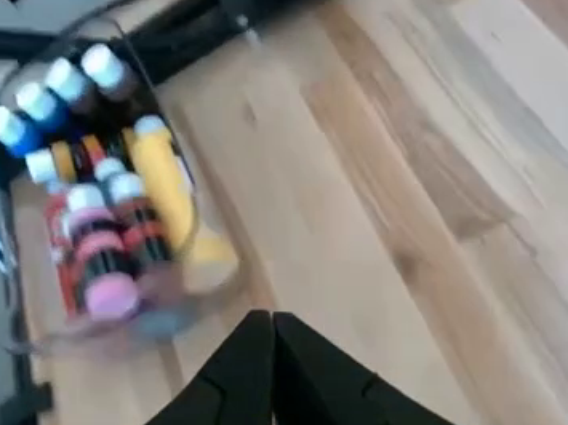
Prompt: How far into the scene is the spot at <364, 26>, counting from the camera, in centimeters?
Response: 47.0 cm, roughly.

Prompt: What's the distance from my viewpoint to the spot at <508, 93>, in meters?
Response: I'd estimate 0.399 m.

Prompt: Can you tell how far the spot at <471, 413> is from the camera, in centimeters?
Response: It's roughly 31.8 cm from the lens.

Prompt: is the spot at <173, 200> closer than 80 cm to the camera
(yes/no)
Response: Yes.

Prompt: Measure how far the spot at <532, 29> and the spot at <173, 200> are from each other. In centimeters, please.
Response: It comes to 29.5 cm.

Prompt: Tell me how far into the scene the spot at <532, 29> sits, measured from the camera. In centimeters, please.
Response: Estimated at 41.4 cm.

